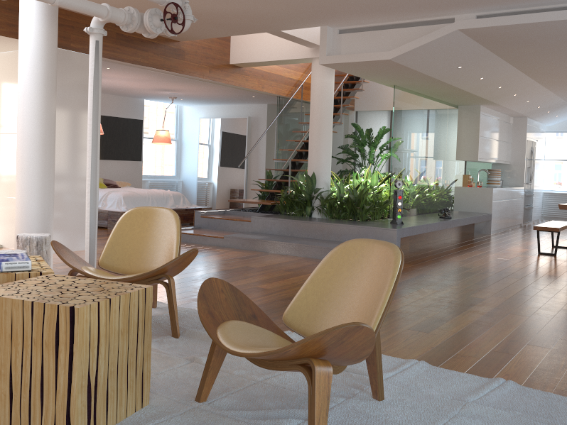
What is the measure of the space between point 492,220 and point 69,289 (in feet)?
31.9

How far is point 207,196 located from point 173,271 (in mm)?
9815

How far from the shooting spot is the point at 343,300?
109 inches

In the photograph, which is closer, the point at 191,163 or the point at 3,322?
the point at 3,322

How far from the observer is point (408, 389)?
10.0 ft

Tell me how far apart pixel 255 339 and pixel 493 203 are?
9415mm

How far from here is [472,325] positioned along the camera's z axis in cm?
442

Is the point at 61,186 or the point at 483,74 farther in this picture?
the point at 483,74

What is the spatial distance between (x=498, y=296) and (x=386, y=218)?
3.90 metres

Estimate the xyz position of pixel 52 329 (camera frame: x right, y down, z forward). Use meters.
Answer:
(-0.84, 0.43, 2.29)

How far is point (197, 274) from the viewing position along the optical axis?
19.6ft

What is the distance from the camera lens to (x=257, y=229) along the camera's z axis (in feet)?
27.9

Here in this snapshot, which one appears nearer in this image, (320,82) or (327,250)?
(327,250)

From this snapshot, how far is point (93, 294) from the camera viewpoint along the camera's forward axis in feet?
8.17

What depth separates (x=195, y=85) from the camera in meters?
10.3

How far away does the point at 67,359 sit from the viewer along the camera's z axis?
89.7 inches

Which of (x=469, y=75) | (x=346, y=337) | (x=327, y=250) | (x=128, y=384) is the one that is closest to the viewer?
(x=346, y=337)

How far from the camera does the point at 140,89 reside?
36.2 ft

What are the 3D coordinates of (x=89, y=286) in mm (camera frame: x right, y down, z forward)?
(-812, 311, 2628)

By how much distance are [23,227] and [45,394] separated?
3517 mm

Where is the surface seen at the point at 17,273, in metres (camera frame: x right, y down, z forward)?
(-1.22, 0.28, 2.87)

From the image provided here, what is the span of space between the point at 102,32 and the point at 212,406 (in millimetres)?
3623

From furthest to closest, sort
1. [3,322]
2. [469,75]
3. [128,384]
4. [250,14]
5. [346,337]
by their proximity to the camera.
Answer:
[469,75]
[250,14]
[128,384]
[3,322]
[346,337]
